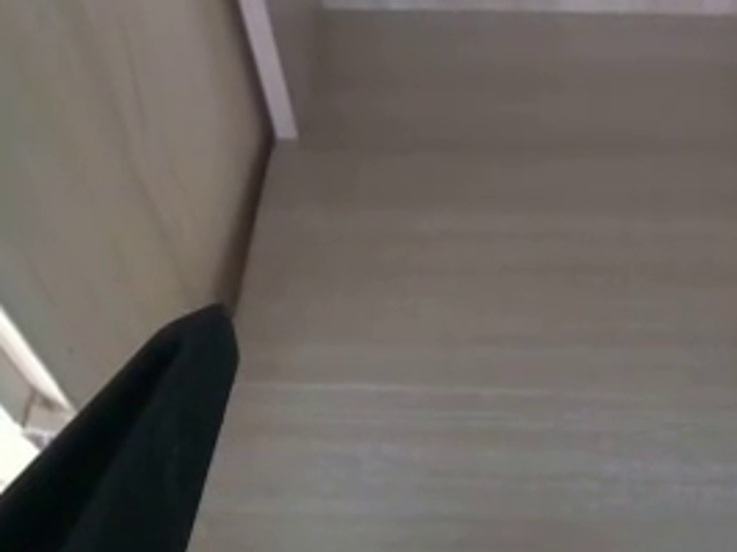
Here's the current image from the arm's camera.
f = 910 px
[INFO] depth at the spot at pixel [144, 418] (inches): 4.1
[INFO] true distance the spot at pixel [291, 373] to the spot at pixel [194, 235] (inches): 3.8
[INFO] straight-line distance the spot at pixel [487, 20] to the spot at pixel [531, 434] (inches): 14.2
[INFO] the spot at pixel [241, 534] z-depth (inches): 18.4
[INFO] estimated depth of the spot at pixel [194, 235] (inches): 21.4
